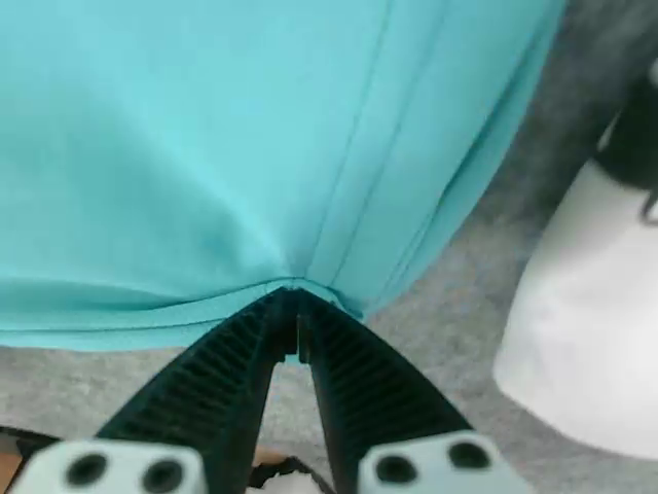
**Which is closer to where the photo was taken from, the spot at pixel (88,361) or the spot at pixel (173,171)?**
The spot at pixel (173,171) is closer.

